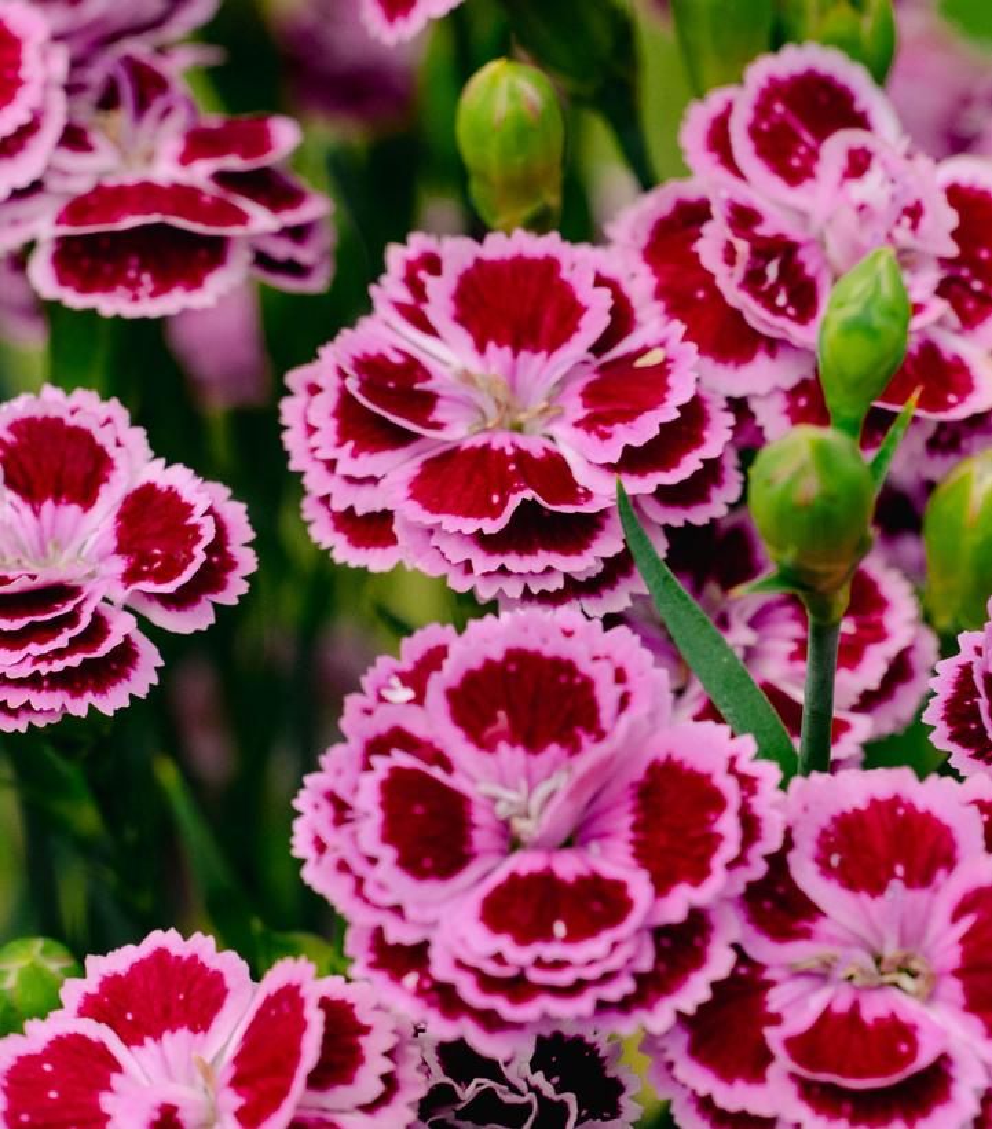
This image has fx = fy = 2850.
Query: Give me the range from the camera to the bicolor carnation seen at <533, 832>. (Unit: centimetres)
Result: 24.1 centimetres
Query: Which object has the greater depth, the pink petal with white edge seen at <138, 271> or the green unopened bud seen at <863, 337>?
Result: the pink petal with white edge
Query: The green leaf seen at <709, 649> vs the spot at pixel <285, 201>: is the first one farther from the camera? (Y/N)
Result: N
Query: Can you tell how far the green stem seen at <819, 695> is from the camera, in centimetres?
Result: 24.4 centimetres
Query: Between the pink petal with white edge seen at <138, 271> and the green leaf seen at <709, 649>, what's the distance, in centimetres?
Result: 8.9 centimetres
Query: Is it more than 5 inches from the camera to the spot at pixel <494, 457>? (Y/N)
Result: Y
